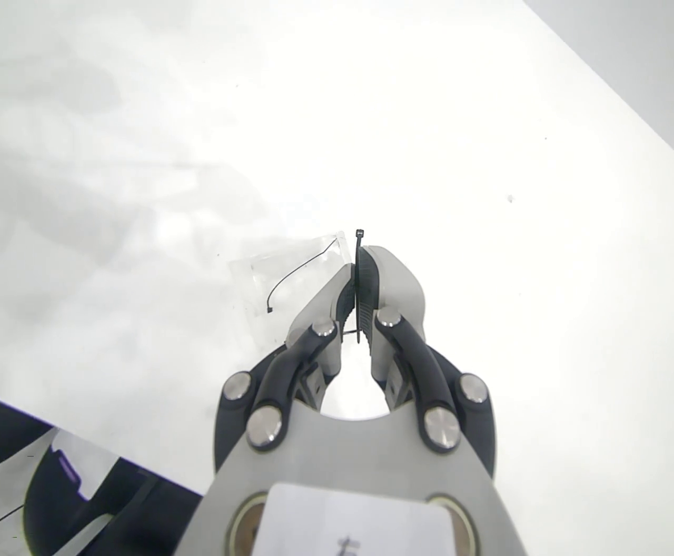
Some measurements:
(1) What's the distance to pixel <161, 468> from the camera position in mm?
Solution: 214 millimetres.
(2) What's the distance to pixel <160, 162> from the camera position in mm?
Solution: 217 millimetres.
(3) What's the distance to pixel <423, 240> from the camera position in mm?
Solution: 255 millimetres.
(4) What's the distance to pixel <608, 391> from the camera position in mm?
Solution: 292 millimetres.
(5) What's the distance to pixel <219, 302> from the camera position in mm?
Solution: 222 millimetres.
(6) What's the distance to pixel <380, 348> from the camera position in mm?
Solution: 85 millimetres.
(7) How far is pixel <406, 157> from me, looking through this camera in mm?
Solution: 251 millimetres.
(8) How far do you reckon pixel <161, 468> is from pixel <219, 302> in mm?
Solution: 158 millimetres.
